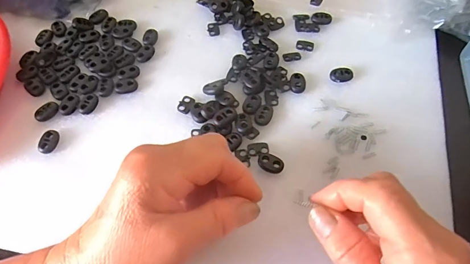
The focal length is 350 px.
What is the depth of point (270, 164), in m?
0.28
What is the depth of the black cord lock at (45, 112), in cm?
31.3
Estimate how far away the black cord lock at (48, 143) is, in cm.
30.0
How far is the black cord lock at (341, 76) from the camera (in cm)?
33.4
